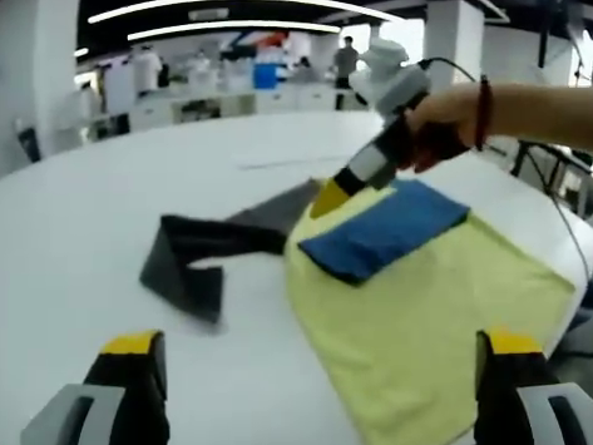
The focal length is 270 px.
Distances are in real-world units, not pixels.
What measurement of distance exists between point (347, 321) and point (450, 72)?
4639mm

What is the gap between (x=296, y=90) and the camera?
2.315 metres

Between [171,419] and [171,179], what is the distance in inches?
18.37

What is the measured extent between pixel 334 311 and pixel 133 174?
560mm

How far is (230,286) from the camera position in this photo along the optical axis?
0.276 meters

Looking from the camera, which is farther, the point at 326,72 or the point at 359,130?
the point at 326,72

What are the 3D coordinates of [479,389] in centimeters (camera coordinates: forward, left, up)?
(6.6, -6.6, -6.2)

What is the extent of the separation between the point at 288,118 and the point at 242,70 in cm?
162.9

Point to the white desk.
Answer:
[59,242]

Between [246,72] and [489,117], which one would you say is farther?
[246,72]

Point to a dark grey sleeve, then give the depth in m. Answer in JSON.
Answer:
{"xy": [202, 253], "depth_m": 0.313}

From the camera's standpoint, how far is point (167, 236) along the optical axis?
0.964 ft

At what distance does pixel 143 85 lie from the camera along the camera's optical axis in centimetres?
337.7

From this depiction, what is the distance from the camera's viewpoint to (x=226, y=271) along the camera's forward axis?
0.969ft

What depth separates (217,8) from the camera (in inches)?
177.09

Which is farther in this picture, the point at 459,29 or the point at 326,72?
the point at 326,72

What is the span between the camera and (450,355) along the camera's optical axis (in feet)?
0.633

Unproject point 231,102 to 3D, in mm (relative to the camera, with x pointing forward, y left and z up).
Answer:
(4156, 1146, 2048)

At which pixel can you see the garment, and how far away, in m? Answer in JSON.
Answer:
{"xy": [408, 315], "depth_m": 0.238}

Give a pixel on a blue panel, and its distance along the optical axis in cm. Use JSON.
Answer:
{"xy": [384, 227], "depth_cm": 35.7}

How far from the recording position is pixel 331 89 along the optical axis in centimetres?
244.2
